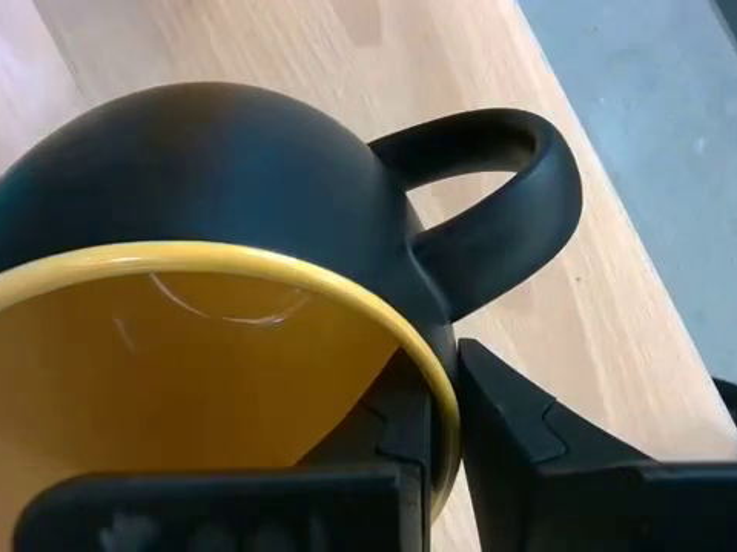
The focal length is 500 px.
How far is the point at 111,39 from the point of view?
0.228 meters

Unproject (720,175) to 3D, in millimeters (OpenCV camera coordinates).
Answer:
(905, -259, 1208)

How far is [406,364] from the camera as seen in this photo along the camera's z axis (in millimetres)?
90

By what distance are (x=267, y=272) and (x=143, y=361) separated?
92mm

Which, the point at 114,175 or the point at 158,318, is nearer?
the point at 114,175

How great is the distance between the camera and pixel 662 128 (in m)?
1.205

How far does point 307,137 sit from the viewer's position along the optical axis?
9.8 centimetres

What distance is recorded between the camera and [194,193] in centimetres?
7.6

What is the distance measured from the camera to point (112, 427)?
0.442 ft

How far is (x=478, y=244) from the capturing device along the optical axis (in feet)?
0.302

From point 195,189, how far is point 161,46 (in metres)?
0.189

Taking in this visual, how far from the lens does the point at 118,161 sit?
82 millimetres

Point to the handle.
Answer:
[492, 183]

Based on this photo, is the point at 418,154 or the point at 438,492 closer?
the point at 438,492

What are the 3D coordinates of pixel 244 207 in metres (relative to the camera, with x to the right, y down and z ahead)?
(-0.018, -0.010, 0.076)

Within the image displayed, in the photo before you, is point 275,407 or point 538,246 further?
point 275,407

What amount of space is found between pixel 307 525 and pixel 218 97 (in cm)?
8.8

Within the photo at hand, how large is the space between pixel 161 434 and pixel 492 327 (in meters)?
0.146
